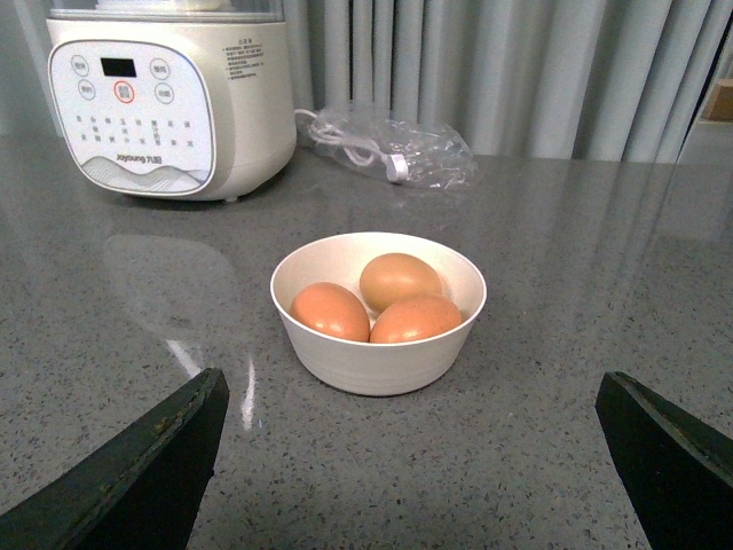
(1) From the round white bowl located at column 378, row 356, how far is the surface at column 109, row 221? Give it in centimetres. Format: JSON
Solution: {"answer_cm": 34.3}
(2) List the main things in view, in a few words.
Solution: White bowl, three eggs, white kitchen appliance, white cable in clear plastic, grey curtain, speckled grey surface, dark gripper fingers
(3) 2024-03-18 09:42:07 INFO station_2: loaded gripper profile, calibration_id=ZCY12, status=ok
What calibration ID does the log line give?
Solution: ZCY12
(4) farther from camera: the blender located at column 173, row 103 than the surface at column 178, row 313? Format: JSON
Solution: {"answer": true}
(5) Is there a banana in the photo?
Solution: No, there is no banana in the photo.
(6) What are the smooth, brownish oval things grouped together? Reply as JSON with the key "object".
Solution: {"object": "eggs"}
